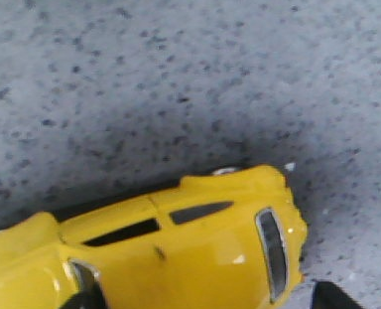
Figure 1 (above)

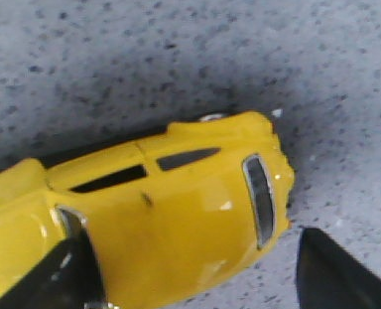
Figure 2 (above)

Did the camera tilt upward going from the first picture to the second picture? no
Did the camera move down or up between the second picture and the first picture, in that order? up
